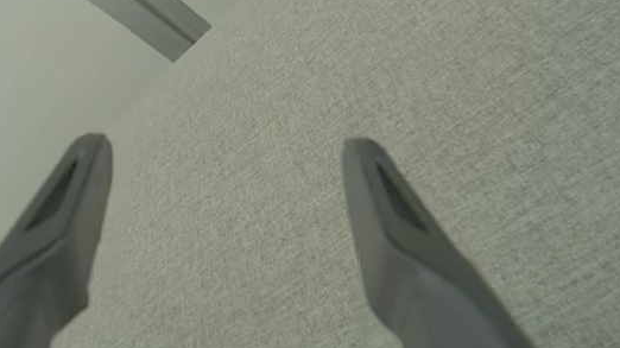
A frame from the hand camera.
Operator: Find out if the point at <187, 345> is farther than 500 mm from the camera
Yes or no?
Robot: No.
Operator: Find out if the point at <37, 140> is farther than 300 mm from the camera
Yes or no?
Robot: Yes.
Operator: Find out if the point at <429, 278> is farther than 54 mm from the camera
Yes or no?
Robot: Yes.
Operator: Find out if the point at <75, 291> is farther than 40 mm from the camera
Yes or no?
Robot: Yes.
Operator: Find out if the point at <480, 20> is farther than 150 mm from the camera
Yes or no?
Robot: Yes.
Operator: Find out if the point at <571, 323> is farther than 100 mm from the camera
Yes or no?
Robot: Yes.
